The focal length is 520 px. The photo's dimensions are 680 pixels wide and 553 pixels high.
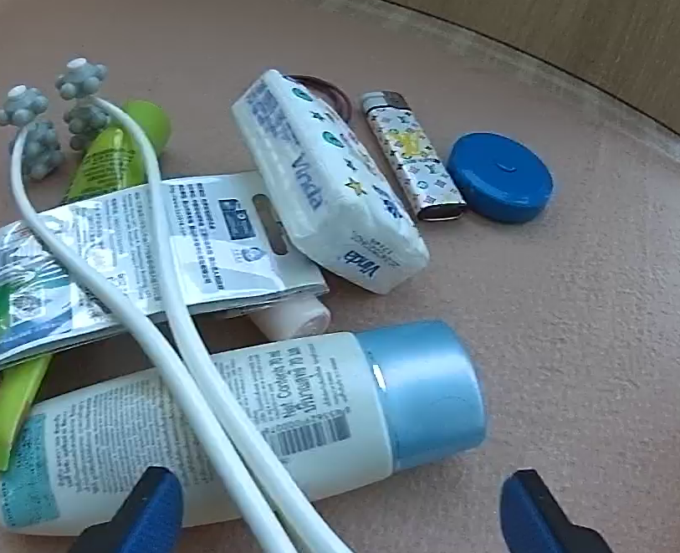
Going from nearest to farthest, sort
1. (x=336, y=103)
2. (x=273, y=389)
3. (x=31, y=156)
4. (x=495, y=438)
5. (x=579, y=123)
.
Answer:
1. (x=273, y=389)
2. (x=495, y=438)
3. (x=31, y=156)
4. (x=336, y=103)
5. (x=579, y=123)

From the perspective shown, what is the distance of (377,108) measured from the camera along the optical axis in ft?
0.77

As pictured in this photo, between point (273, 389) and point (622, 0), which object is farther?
point (622, 0)

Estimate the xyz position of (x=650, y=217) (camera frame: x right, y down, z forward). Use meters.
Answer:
(0.163, -0.036, 0.236)

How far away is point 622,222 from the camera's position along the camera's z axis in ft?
0.75

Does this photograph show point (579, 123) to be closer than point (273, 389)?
No

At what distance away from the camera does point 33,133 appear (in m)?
0.18

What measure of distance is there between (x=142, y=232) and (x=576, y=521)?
165 millimetres

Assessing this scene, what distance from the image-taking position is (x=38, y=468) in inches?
4.40

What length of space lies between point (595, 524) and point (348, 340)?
4.01 inches

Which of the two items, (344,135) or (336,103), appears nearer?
(344,135)

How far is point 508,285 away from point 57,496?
16.9 cm

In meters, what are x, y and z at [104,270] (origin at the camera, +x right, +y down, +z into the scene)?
(-0.069, -0.003, 0.140)

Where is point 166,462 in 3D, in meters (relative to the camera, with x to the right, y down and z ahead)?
(-0.043, 0.044, 0.114)

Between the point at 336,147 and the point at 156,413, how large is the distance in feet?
0.30

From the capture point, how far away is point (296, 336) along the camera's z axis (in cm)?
15.4

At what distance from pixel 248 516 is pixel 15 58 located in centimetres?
31.4

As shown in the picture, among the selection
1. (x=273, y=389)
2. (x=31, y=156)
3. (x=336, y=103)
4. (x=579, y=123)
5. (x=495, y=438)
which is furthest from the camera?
(x=579, y=123)

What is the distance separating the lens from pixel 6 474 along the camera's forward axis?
111mm

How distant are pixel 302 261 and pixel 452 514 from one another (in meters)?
0.09

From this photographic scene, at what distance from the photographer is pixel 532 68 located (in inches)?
12.32

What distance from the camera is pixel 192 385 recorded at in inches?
4.55

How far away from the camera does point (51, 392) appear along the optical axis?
14.3 cm
